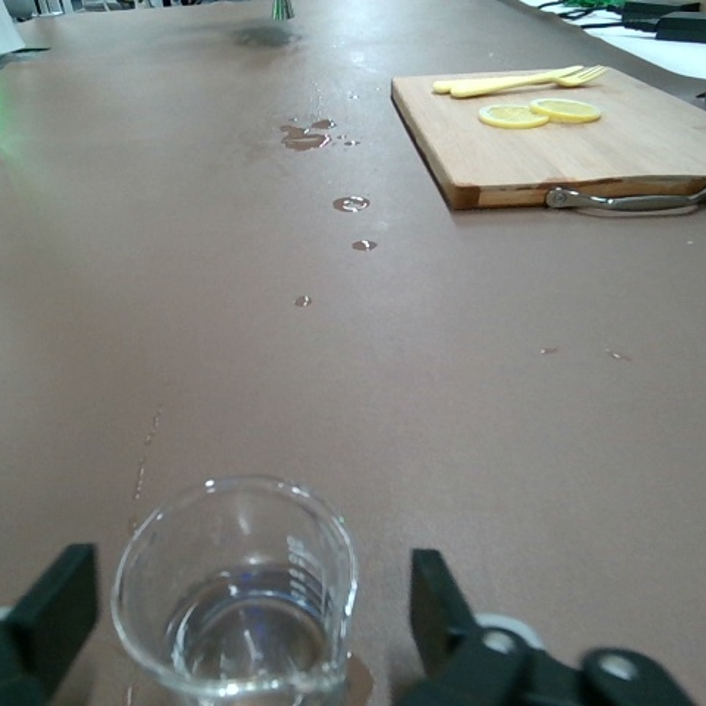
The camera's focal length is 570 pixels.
I want to know the distance between the gripper fingertips and the cutting board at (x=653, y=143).
Answer:
0.430 metres
